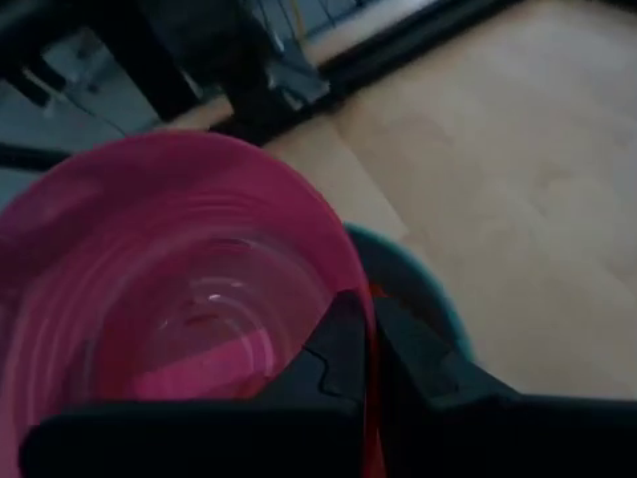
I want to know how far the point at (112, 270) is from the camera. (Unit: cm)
Close to 14.7 cm.
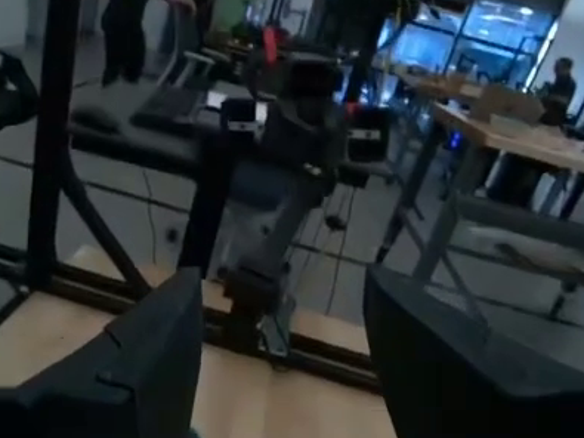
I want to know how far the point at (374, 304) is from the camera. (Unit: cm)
Close to 9.9 cm.
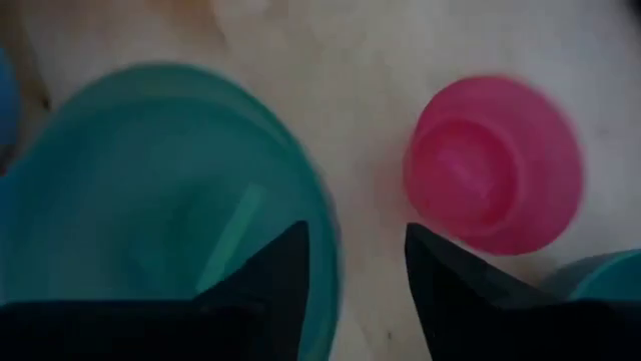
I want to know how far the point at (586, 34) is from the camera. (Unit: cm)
Close to 28.3 cm.
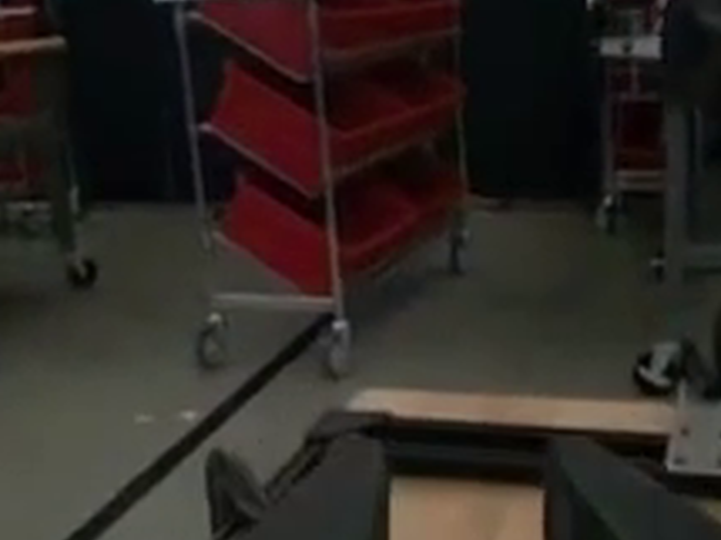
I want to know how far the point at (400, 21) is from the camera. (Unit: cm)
Close to 355.8 cm.
